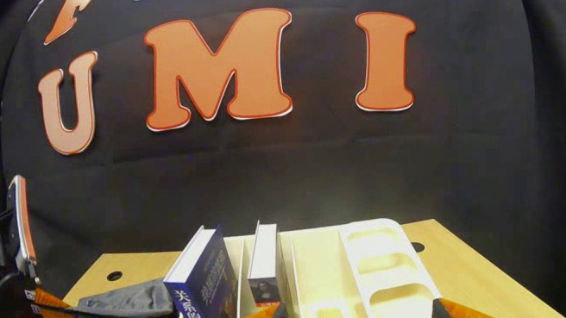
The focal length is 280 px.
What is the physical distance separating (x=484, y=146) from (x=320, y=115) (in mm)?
495

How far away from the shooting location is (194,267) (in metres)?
0.254

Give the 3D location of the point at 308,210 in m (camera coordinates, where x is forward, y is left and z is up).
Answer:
(0.707, -0.065, -0.153)

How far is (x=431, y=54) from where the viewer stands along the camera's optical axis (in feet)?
1.859

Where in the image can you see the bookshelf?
[391,278]

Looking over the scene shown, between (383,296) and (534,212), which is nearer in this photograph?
(383,296)

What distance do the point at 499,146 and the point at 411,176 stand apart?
0.319 metres

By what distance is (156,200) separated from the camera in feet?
2.281

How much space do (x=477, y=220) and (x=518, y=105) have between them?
0.458 metres

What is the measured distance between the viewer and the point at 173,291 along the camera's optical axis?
227mm

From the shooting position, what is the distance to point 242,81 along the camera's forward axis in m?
0.591

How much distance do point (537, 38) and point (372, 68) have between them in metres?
0.574

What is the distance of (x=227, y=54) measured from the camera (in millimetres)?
569

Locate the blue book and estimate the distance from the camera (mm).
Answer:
[208,287], 271 mm

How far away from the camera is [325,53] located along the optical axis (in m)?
0.573

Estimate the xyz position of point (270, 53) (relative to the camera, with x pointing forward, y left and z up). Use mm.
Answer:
(571, 39, 262)

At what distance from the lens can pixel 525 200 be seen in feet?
2.095

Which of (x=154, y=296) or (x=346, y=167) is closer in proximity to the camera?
(x=154, y=296)

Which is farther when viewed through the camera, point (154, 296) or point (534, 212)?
point (534, 212)

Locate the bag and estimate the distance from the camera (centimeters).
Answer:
(128, 300), 43.4 centimeters
